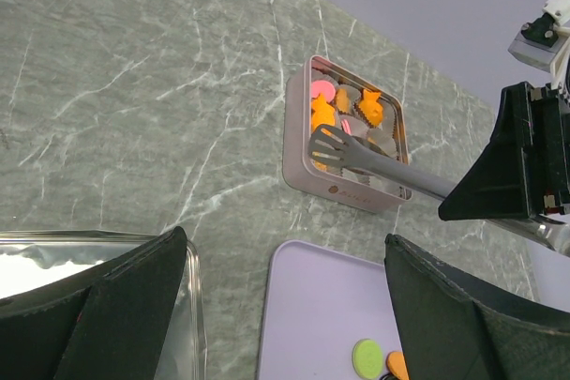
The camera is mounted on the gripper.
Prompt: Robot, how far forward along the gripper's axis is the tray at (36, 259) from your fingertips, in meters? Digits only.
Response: 0.06

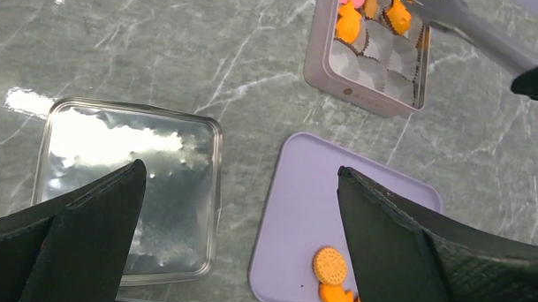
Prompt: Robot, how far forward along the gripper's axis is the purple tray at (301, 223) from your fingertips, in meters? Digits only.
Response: 0.11

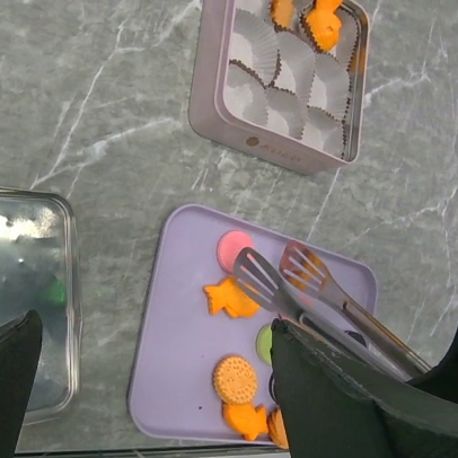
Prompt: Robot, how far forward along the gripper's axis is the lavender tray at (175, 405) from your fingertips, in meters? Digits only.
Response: 0.09

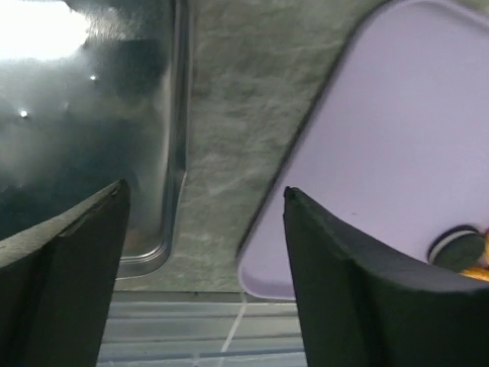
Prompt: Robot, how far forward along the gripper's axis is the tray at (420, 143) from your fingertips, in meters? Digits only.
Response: 0.08

